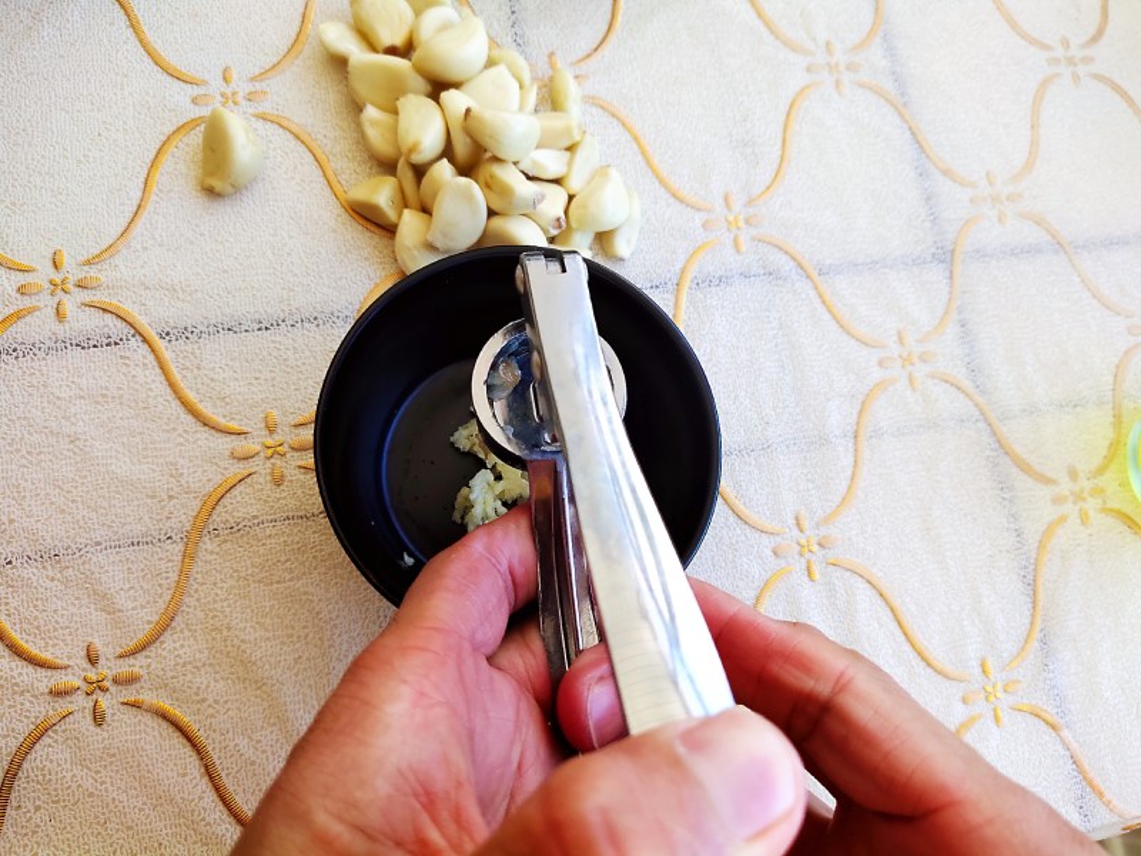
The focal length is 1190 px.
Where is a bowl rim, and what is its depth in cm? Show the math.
Position in the image: (459, 263)
Opposite edges: (317, 400), (708, 380)
Span in the image = √((708 - 317)² + (400 - 380)²) = 392 px
True span ≈ 11.2 cm
Depth = focal length × true span / span in the image = 1190 × 11.2 / 392 = 34.0 cm
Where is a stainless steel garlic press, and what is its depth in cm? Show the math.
Position in the image: (592, 504)
Opposite edges: (519, 260), (665, 722)
Span in the image = √((665 - 519)² + (722 - 260)²) = 485 px
True span ≈ 11.1 cm
Depth = focal length × true span / span in the image = 1190 × 11.1 / 485 = 27.2 cm
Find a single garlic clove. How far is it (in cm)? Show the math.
Position in the image: (230, 151)
Opposite edges: (228, 110), (230, 193)
Span in the image = √((230 - 228)² + (193 - 110)²) = 83 px
True span ≈ 2.7 cm
Depth = focal length × true span / span in the image = 1190 × 2.7 / 83 = 38.7 cm
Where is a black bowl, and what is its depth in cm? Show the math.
Position in the image: (434, 398)
Opposite edges: (314, 432), (708, 384)
Span in the image = √((708 - 314)² + (432 - 384)²) = 397 px
True span ≈ 12.0 cm
Depth = focal length × true span / span in the image = 1190 × 12.0 / 397 = 36.0 cm
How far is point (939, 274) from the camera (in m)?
0.438
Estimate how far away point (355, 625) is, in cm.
36.9
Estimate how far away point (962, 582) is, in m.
0.404
